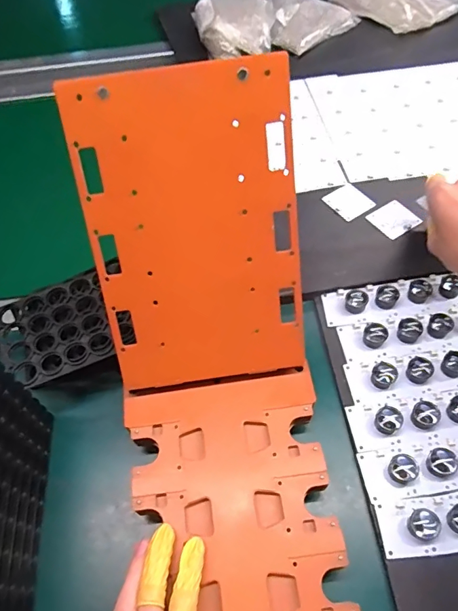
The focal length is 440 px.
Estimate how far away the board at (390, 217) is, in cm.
50.3
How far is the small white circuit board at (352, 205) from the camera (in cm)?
51.8
